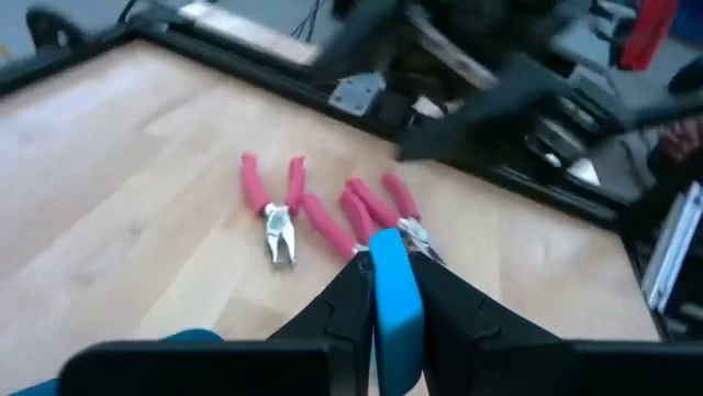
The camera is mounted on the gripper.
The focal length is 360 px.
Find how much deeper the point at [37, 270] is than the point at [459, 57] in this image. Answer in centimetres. 6.2
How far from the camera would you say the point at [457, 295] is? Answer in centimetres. 7.5
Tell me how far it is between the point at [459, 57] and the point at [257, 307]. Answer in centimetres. 22.8
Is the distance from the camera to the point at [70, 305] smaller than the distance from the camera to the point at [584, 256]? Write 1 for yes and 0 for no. 1
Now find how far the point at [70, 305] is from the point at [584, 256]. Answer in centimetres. 51.4
